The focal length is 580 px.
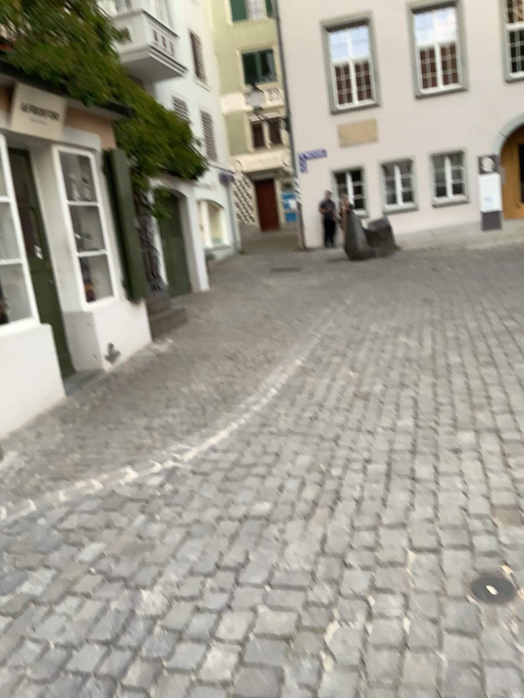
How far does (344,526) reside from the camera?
2668 millimetres

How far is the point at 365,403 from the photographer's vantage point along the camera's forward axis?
14.0ft

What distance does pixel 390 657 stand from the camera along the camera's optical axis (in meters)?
1.90

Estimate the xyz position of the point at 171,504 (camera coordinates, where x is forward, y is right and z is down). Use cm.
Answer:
(310, -48, 84)

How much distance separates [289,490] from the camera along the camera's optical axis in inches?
121

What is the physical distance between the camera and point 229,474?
3.38m

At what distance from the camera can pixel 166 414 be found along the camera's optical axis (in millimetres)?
4590

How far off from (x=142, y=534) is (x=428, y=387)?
2.54m

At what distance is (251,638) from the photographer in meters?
2.06

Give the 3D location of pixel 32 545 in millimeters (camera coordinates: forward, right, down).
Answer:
(2846, -1126, 971)

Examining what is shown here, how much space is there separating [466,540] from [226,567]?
102 cm

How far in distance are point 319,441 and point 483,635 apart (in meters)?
1.81

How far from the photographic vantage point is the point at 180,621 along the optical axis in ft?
7.15

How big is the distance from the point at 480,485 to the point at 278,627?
1.34 meters

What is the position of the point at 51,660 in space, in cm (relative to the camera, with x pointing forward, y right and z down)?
(207, -75, 111)

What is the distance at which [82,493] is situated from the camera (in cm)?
334

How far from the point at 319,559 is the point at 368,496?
1.85ft
